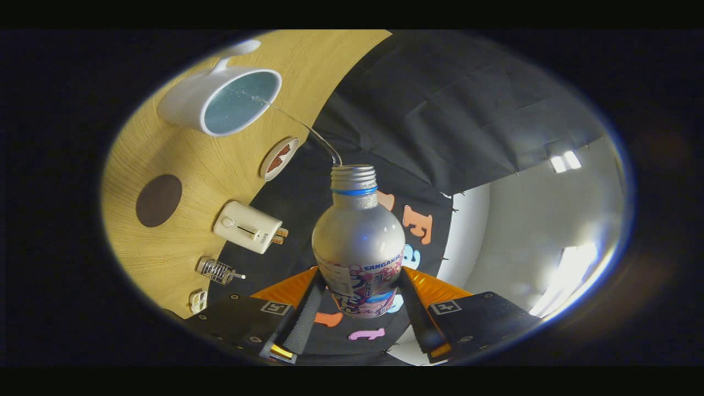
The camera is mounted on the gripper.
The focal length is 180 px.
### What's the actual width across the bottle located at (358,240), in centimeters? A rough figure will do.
about 6 centimeters

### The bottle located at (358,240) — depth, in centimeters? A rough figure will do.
about 10 centimeters

